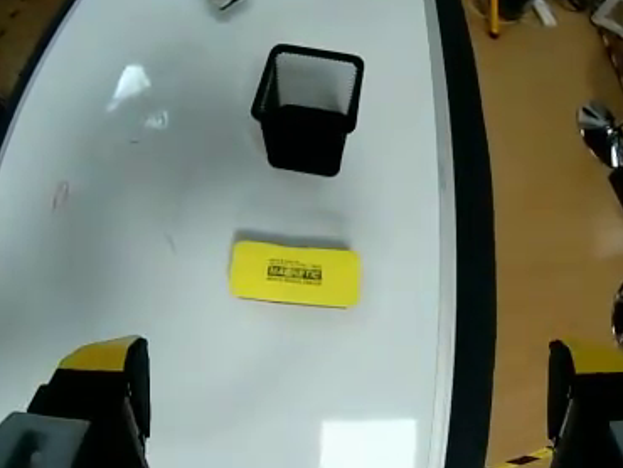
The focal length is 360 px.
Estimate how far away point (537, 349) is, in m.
1.076
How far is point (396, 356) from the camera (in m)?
0.300
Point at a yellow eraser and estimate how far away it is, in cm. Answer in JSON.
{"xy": [319, 276], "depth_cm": 29.0}
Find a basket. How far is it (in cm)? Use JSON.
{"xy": [303, 108], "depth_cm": 35.5}
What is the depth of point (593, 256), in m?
1.228
